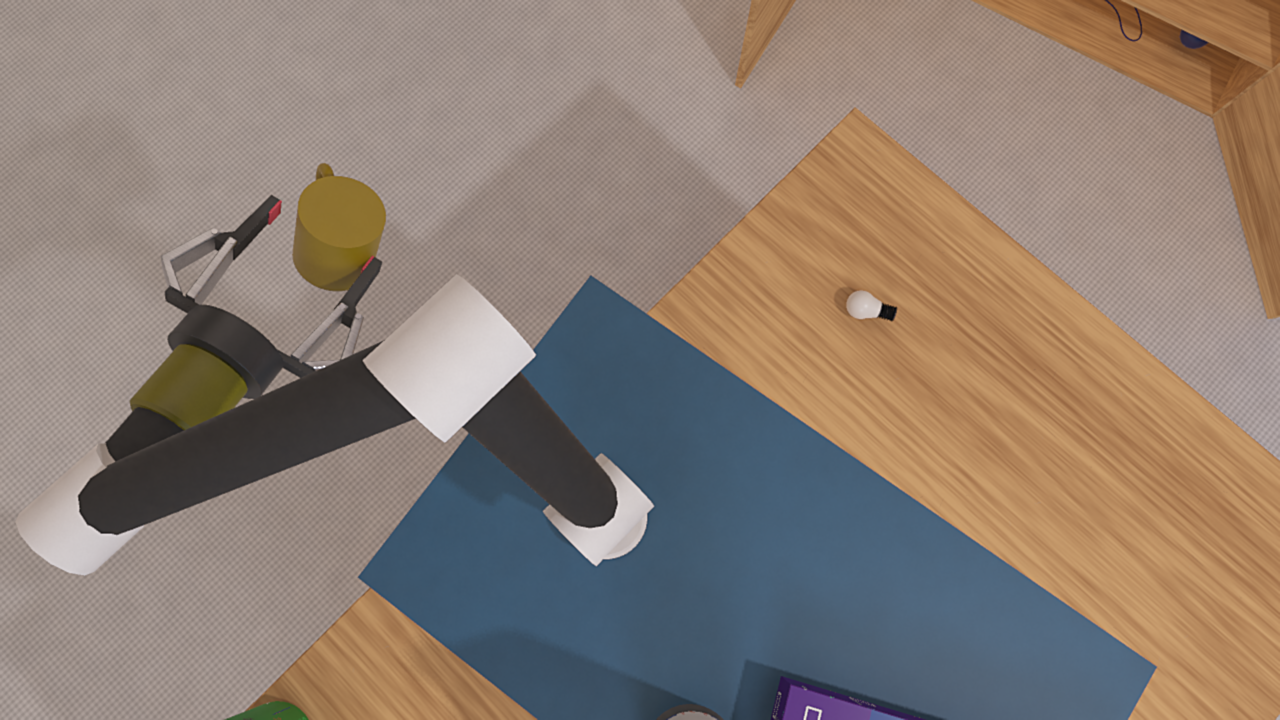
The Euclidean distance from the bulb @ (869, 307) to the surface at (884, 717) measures 38.5 cm.
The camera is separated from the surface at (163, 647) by 142.7 cm.
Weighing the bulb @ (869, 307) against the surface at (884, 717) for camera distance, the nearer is the surface at (884, 717).
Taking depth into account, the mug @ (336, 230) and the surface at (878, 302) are 52.3 cm apart.
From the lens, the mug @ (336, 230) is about 69.3 cm away.
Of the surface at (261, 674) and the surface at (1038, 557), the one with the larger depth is the surface at (261, 674).
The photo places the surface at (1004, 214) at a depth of 160.0 cm.
